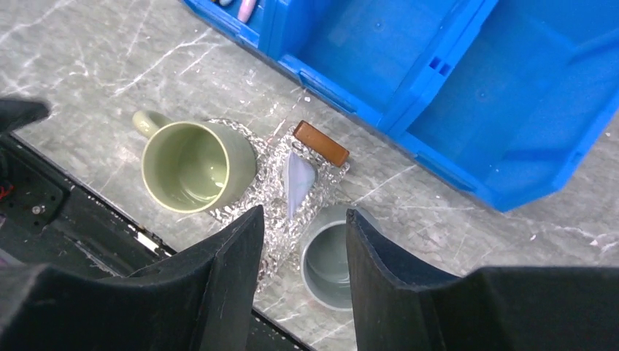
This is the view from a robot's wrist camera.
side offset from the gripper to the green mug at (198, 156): 13.9 cm left.
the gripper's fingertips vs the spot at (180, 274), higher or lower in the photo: Higher.
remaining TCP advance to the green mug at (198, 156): 18.6 cm.
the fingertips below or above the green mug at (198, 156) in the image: Below.
